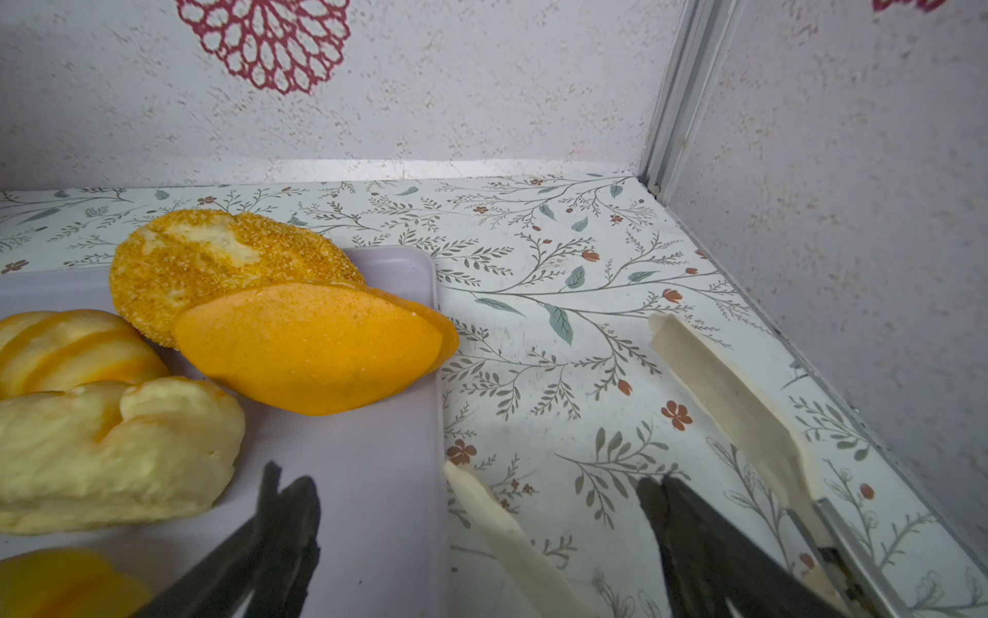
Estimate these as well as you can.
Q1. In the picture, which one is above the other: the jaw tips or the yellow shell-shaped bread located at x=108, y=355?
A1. the yellow shell-shaped bread located at x=108, y=355

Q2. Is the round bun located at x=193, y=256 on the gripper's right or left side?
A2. left

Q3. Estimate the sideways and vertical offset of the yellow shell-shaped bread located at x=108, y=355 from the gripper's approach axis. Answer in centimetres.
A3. left: 20.8cm; down: 2.2cm

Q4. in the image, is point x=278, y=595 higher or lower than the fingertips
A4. lower

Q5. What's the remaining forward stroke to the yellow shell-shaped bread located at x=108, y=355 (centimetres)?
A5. roughly 9.7cm

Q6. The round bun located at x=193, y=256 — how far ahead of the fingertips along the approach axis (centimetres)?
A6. roughly 12.7cm

